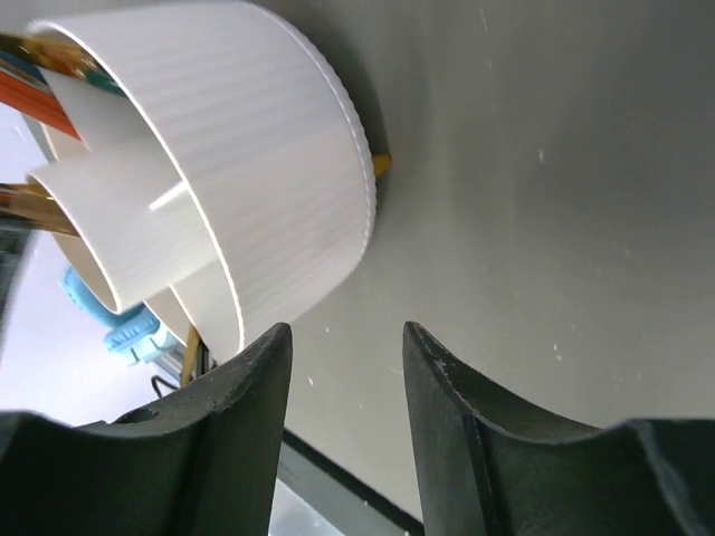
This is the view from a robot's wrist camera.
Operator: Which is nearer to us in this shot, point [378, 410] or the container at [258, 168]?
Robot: container at [258, 168]
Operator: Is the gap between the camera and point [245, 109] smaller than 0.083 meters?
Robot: no
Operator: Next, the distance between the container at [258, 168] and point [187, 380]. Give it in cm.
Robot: 9.5
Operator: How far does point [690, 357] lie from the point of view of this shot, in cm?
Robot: 15.0
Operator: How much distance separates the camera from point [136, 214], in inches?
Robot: 6.1
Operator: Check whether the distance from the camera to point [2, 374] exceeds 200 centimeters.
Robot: no
